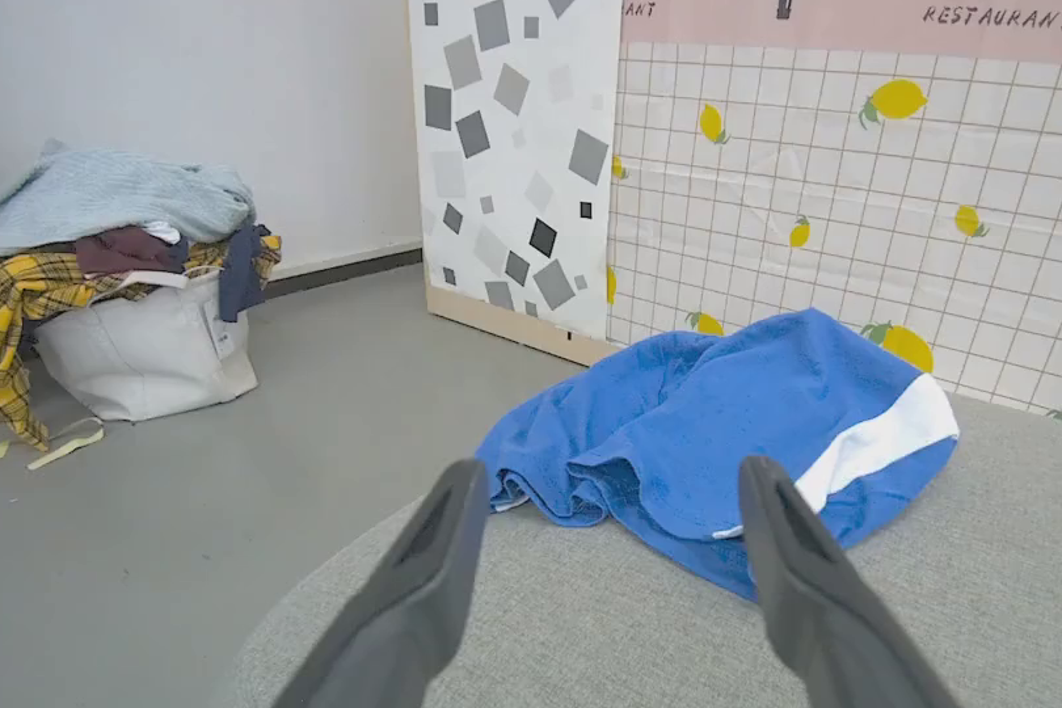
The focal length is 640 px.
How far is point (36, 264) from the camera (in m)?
0.978
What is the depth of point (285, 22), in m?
1.491
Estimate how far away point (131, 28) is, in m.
1.283
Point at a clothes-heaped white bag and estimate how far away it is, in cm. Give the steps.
Location: (146, 357)
Edge pixels: (62, 385), (246, 324)
Size in the image = √((246 - 62)² + (385 - 324)²) = 194 px
Physical size ≈ 34.4 cm
Distance = focal length · physical size / size in the image = 640 · 34.4 / 194 = 113.5 cm
